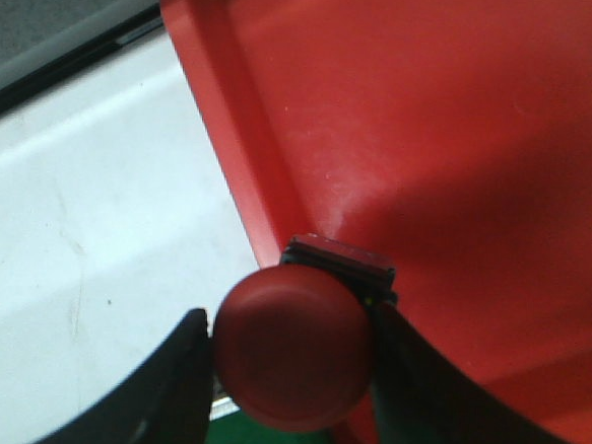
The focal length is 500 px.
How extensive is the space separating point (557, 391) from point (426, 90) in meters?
0.139

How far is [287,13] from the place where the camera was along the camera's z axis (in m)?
0.243

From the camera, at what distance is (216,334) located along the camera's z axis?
10.9cm

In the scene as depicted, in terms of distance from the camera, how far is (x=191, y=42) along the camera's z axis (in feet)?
0.736

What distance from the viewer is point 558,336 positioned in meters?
0.221

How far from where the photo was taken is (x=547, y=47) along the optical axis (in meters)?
0.222

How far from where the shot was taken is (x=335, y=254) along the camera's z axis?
0.415 feet

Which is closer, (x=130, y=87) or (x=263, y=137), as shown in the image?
(x=263, y=137)

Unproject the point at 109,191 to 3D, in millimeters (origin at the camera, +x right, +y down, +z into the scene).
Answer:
(-101, -17, 268)

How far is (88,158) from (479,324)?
8.46 inches

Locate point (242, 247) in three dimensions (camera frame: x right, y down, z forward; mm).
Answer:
(-27, 13, 254)

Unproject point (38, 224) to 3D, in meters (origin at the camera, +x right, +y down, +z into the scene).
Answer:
(-0.143, 0.001, 0.278)

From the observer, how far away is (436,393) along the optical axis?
7.8 centimetres

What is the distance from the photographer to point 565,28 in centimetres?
22.0

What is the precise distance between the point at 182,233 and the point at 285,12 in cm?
12.3

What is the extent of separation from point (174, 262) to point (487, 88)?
0.175 meters

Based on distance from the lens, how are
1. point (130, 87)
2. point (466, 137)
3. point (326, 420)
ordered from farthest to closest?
point (130, 87), point (466, 137), point (326, 420)

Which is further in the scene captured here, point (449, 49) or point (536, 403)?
point (449, 49)

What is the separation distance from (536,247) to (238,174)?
13.6 centimetres

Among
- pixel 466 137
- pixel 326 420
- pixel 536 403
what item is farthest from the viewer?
pixel 466 137

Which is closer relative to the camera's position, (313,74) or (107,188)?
(313,74)

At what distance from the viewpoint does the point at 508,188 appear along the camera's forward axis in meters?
0.227
